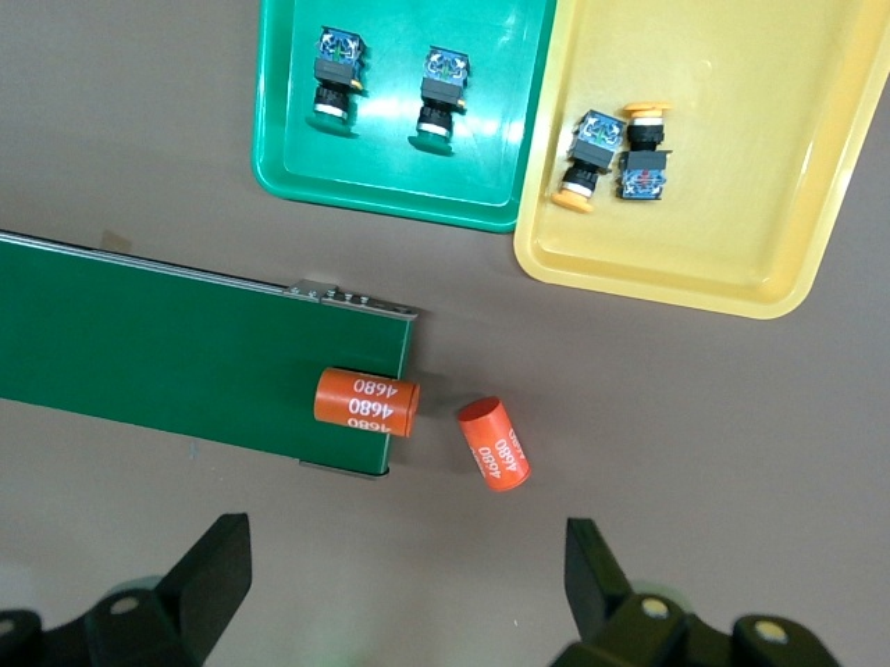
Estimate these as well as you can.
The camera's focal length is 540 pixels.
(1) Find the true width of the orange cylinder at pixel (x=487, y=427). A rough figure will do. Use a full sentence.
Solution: The orange cylinder at pixel (x=487, y=427) is approximately 42mm in width.
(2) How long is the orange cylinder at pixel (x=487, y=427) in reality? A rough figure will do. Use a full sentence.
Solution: Based on the photo, the length of the orange cylinder at pixel (x=487, y=427) is estimated at 88mm.
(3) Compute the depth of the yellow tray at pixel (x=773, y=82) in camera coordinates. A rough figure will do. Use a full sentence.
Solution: Along the camera's viewing axis, the yellow tray at pixel (x=773, y=82) is 450mm out.
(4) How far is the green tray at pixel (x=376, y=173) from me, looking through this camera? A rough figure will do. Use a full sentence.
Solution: Relative to the camera, the green tray at pixel (x=376, y=173) sits at a depth of 490mm.
